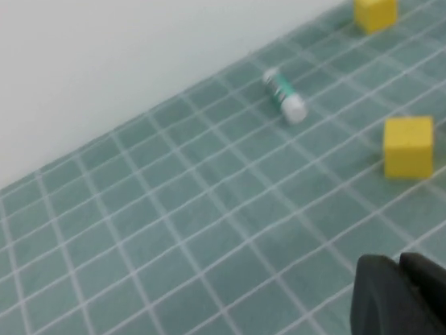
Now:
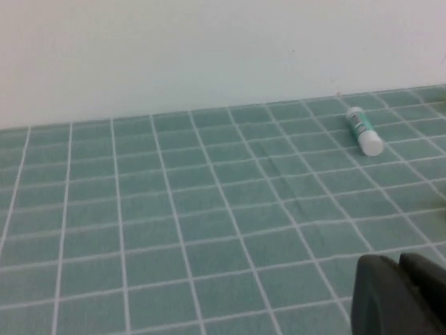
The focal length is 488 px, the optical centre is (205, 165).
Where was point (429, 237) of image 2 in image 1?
[374, 204]
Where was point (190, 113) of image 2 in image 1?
[113, 133]
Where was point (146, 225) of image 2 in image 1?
[108, 296]
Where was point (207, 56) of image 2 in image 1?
[104, 75]
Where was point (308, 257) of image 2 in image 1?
[269, 274]
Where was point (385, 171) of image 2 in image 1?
[315, 137]
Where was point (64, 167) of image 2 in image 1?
[10, 252]
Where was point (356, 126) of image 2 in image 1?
[275, 94]
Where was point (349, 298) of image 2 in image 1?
[318, 307]
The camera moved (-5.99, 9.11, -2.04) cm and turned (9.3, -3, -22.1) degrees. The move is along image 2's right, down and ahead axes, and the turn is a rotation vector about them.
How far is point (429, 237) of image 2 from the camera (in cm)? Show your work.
Match in image 1: (374, 204)
Lens distortion: small
With the camera's turn undone = (374, 204) rotated by (-9.3, 3, 22.1) degrees = (365, 355)
Shift in y = 355 - 237 = 118 px
Pixels from centre = 355 - 165 = 190 px
Depth = (focal length · move down - pixels from centre · move ahead) / shift = (488 · 9.11 - 190 · (-2.04)) / 118 = (4445.68 - (-387.6)) / 118 = 4833.28 / 118 = 41.0 cm
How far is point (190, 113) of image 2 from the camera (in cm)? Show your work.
Match in image 1: (113, 133)
Lens distortion: small
With the camera's turn undone = (113, 133) rotated by (-9.3, 3, 22.1) degrees = (142, 183)
Shift in y = 183 - 113 = 70 px
Pixels from centre = 183 - 165 = 18 px
Depth = (focal length · move down - pixels from centre · move ahead) / shift = (488 · 9.11 - 18 · (-2.04)) / 70 = (4445.68 - (-36.72)) / 70 = 4482.4 / 70 = 64.0 cm
